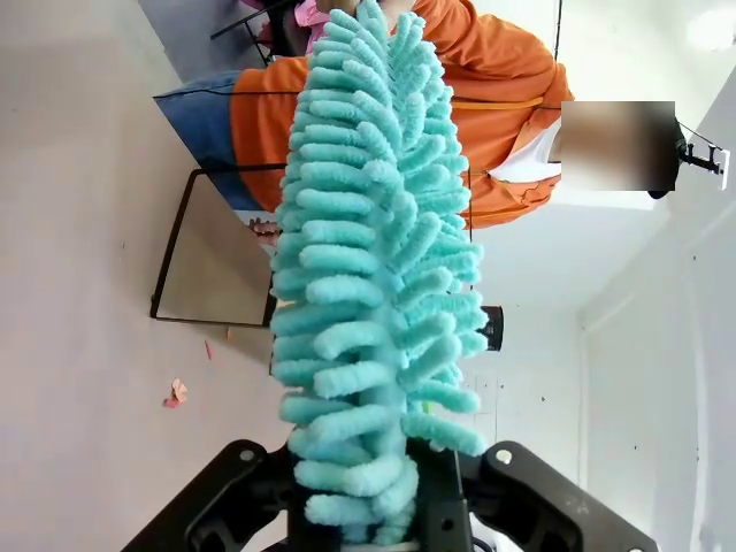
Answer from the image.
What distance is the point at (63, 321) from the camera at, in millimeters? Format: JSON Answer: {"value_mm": 299}
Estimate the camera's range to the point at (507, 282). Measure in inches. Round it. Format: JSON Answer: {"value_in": 138}
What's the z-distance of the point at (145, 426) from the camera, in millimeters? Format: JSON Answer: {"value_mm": 415}
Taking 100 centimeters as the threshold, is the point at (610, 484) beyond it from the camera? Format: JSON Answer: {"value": true}
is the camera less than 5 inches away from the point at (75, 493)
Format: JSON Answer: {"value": false}
